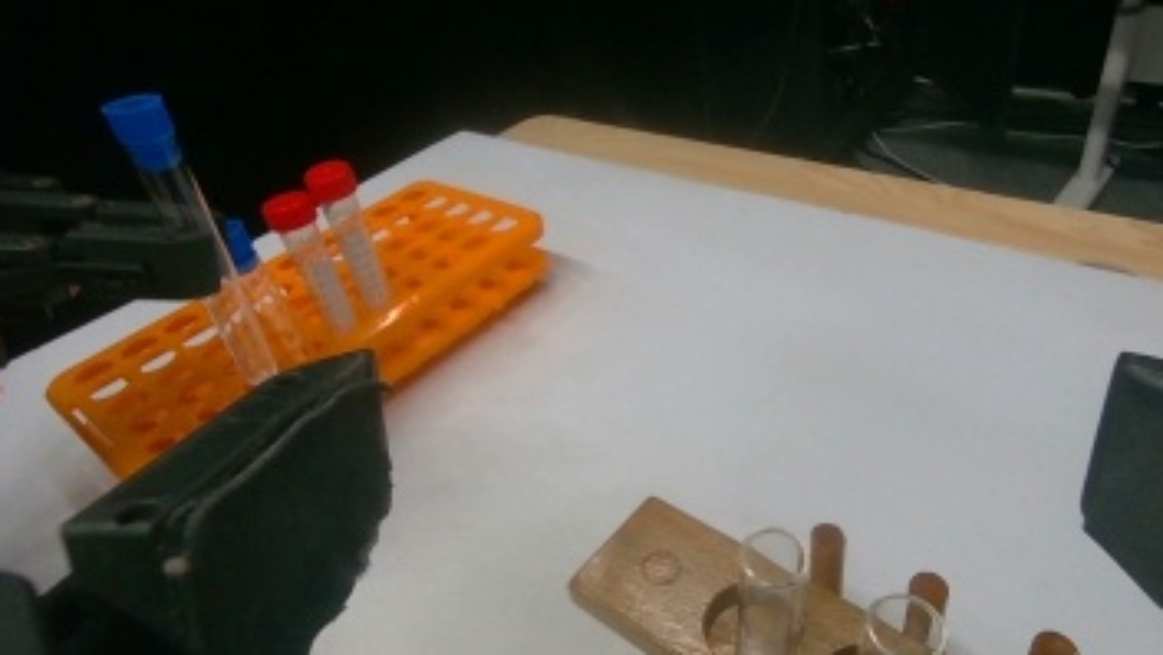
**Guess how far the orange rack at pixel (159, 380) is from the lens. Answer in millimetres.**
It's 347 mm away.

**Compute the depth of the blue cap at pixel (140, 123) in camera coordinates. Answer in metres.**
The camera is 0.218 m from the blue cap at pixel (140, 123).

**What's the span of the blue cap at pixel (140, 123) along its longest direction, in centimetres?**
Estimated 2.4 cm.

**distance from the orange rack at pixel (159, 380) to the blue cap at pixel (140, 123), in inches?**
Close to 7.0 in.

